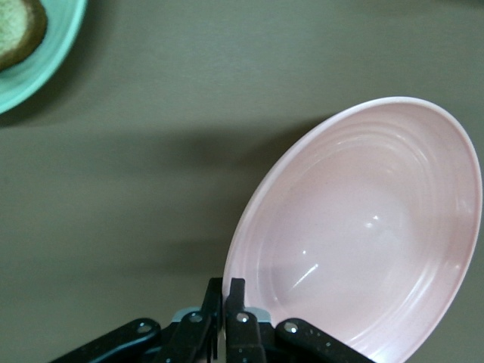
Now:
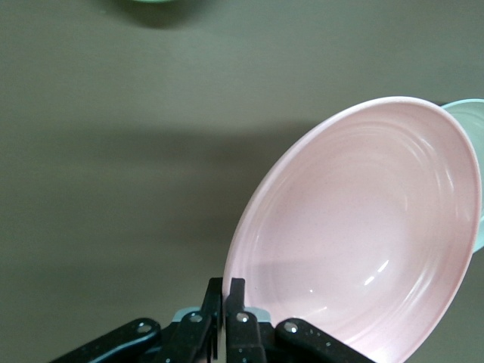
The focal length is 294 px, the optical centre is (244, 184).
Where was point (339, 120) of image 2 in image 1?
moved
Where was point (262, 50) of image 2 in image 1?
out of view
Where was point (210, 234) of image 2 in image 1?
out of view
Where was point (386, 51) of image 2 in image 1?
out of view
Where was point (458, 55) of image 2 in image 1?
out of view
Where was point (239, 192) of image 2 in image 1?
out of view
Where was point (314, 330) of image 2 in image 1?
on the gripper
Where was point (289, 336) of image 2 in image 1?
on the gripper
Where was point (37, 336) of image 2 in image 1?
out of view
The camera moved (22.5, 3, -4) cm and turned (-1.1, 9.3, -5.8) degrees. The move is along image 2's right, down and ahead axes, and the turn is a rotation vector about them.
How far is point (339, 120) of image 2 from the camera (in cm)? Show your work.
Match in image 1: it moved, so can't triangulate
Depth ≈ 13.7 cm
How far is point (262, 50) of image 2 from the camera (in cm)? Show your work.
Match in image 1: out of view, so can't triangulate
Depth ≈ 26.9 cm
